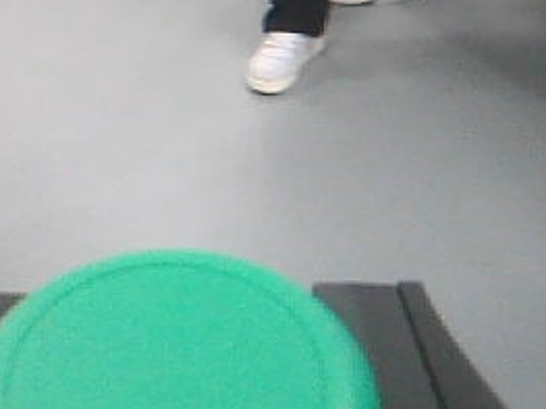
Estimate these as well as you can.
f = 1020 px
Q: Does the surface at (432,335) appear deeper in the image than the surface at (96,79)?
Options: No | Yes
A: No
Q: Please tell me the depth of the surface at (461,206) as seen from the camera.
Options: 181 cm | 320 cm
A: 181 cm
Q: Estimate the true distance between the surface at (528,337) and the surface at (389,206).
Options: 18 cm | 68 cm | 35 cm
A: 35 cm
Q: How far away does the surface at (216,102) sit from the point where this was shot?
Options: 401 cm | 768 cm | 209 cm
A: 209 cm
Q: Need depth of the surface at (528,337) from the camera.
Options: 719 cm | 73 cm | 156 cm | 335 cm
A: 156 cm
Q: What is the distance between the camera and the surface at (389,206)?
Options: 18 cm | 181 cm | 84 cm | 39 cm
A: 181 cm
